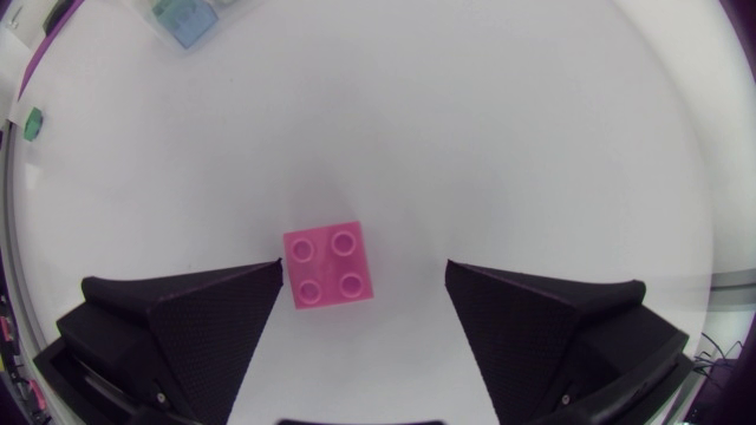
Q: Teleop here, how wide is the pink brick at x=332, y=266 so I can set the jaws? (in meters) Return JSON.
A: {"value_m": 0.031}
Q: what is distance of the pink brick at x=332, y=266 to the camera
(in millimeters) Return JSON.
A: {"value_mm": 101}
